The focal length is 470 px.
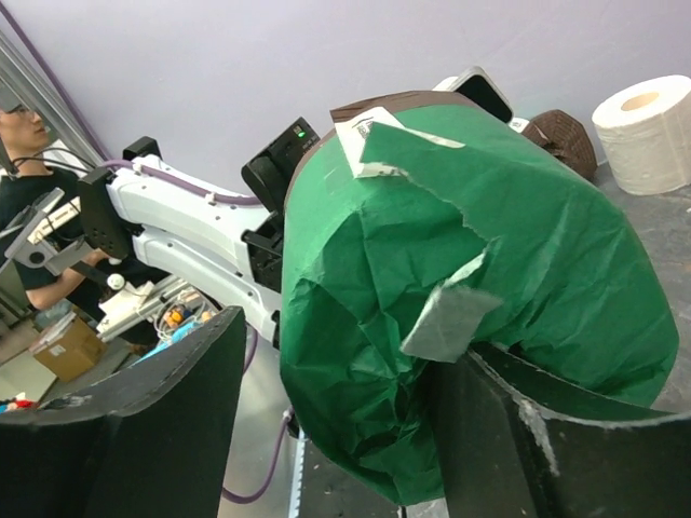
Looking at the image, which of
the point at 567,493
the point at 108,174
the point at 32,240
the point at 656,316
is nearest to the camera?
the point at 567,493

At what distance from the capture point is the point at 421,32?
2.188 feet

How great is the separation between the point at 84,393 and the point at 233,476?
57.1 cm

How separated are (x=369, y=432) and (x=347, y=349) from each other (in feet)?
0.09

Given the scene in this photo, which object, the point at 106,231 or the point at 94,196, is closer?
the point at 94,196

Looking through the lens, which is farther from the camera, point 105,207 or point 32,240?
point 32,240

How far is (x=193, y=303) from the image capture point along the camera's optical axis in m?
1.11

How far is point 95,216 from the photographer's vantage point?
495mm

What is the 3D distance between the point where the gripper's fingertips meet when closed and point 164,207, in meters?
0.35

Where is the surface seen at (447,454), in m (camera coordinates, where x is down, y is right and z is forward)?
(0.046, 0.024, 0.109)

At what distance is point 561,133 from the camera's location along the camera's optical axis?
0.63m

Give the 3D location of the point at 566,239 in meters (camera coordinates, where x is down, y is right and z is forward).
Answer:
(-0.004, 0.046, 0.097)

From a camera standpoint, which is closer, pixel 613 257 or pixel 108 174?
pixel 613 257

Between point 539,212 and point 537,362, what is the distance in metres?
0.04

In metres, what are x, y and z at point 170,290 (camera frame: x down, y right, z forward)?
(0.090, -0.493, 1.297)

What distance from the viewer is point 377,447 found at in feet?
0.41

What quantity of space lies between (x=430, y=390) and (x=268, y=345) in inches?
27.79

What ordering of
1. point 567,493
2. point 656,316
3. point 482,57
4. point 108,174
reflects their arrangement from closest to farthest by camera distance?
point 567,493, point 656,316, point 108,174, point 482,57

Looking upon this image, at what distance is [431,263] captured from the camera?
0.322ft

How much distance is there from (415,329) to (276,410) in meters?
0.59

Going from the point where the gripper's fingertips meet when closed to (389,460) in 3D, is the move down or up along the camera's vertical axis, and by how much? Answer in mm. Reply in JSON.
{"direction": "down", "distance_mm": 37}

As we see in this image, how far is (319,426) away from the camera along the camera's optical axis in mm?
122

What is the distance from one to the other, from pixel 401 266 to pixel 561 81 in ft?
2.38

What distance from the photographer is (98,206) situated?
0.48 m

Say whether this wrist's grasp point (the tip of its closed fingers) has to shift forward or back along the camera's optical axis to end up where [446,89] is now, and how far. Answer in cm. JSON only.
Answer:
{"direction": "forward", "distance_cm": 15.4}

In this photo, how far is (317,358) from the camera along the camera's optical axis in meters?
0.11

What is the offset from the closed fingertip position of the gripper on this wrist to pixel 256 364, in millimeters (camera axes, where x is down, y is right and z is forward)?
(159, -146, 631)
